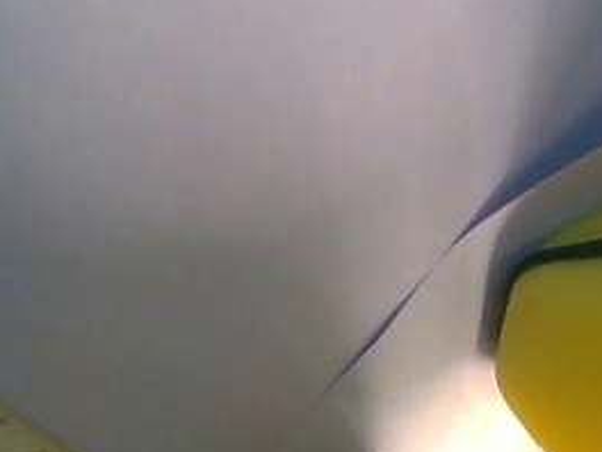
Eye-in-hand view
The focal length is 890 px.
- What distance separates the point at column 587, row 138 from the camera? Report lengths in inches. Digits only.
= 3.6
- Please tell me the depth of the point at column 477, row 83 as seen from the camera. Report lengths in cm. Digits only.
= 8.1
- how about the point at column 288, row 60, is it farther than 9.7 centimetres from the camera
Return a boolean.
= false
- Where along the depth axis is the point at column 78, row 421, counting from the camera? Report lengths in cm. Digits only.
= 7.0
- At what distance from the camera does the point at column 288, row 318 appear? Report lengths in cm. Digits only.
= 7.9
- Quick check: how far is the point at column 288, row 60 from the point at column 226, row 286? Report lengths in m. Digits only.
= 0.019
